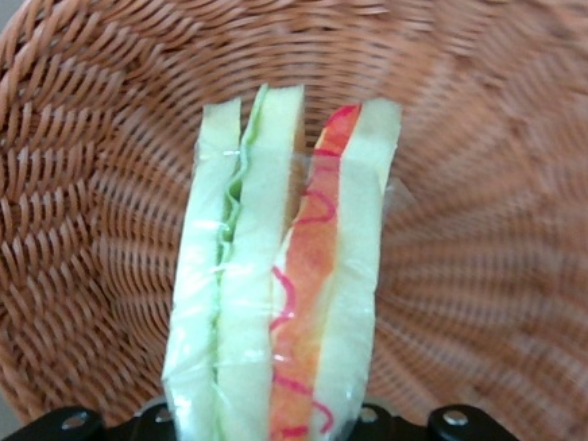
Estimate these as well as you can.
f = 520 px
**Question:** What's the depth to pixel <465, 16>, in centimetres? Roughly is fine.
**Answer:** 19 centimetres

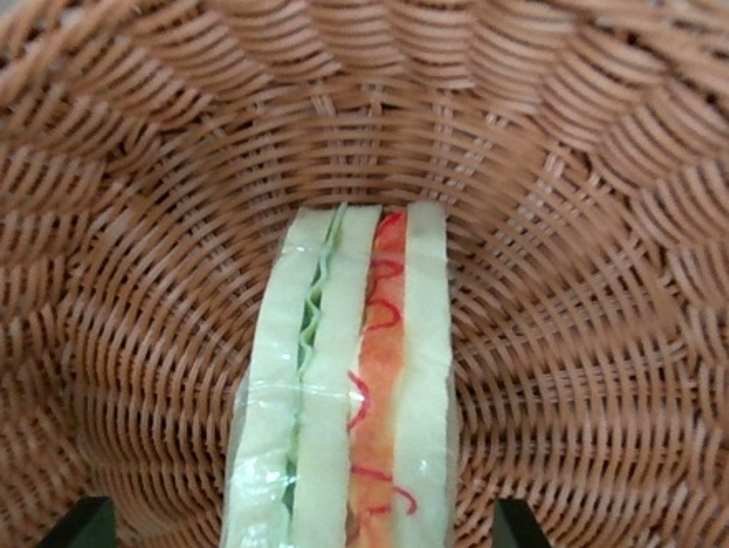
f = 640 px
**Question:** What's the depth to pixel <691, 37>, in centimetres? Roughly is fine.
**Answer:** 14 centimetres

